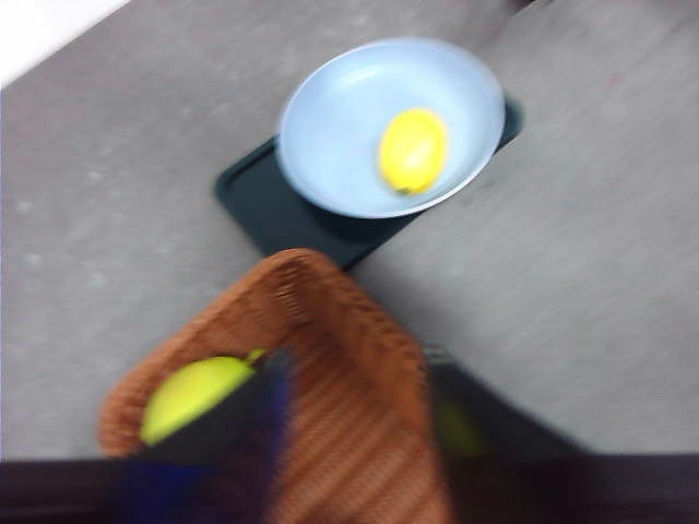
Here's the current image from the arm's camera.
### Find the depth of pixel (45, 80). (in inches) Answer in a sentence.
Pixel (45, 80) is at a depth of 24.5 inches.

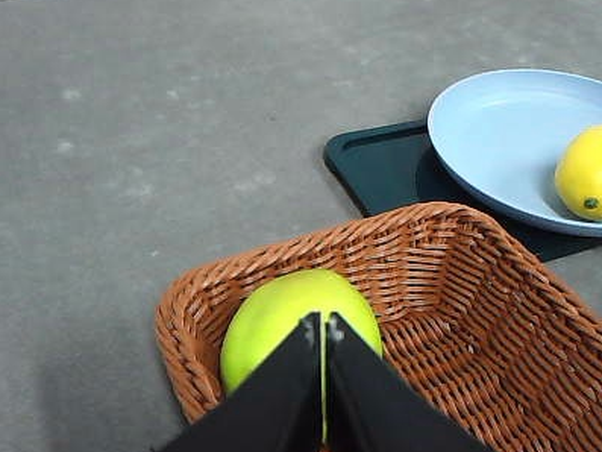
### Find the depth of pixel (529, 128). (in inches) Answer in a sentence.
Pixel (529, 128) is at a depth of 22.3 inches.

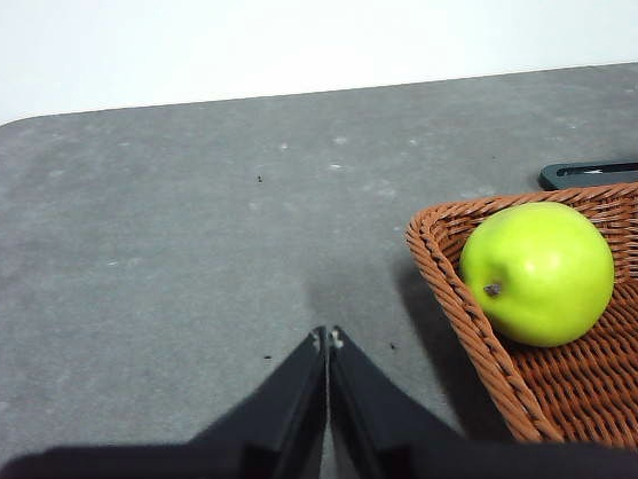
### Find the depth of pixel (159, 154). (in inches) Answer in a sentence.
Pixel (159, 154) is at a depth of 22.8 inches.

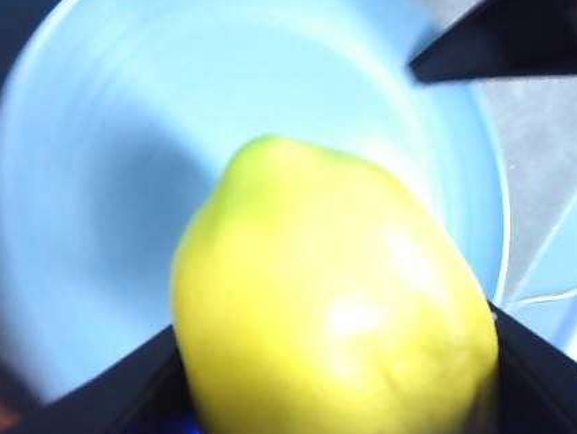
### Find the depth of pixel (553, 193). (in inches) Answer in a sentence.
Pixel (553, 193) is at a depth of 16.6 inches.

